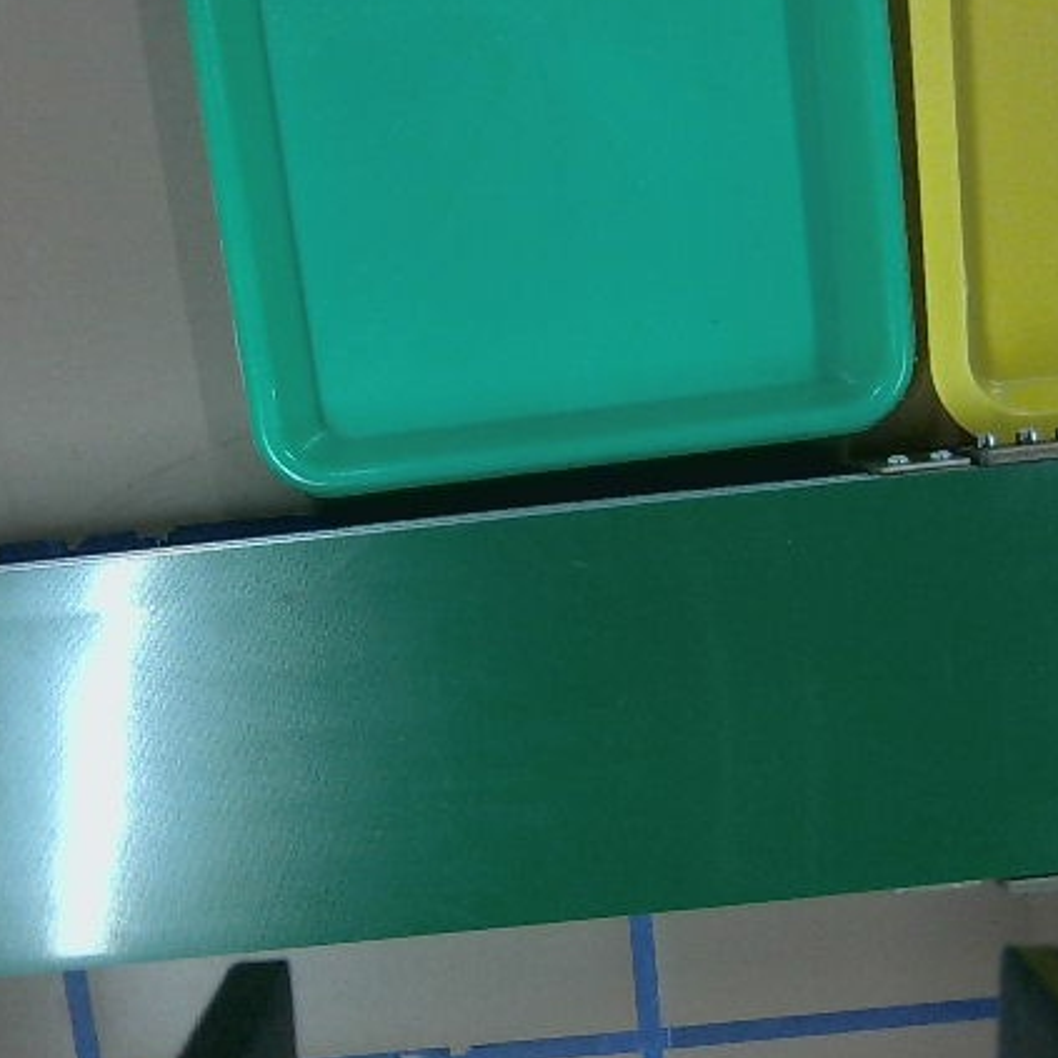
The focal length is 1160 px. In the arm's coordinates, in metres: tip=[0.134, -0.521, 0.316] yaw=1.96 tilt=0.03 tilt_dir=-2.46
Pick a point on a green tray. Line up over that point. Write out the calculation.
Green tray: at (561, 211)
Going straight down, the gripper lands at: (595, 667)
Offset right in the image: about -0.009 m
Offset up in the image: about 0.170 m
Image right, in the arm's axes = (cos(yaw), sin(yaw)) = (cos(1.96), sin(1.96)) = (-0.379, 0.925)
Image up, in the arm's axes = (-sin(yaw), cos(yaw)) = (-0.925, -0.379)
Move = offset right * image right + offset up * image up = -0.009 * (-0.379, 0.925) + 0.170 * (-0.925, -0.379) = (-0.154, -0.073) m
Goal = tip + move = (0.134, -0.521) + (-0.154, -0.073) = (-0.020, -0.594) m
Distance to move = sqrt((-0.154)^2 + (-0.073)^2) = 0.170 m
Lined up before the move (within 0.02 m)? 0.170 >= 0.02, so no
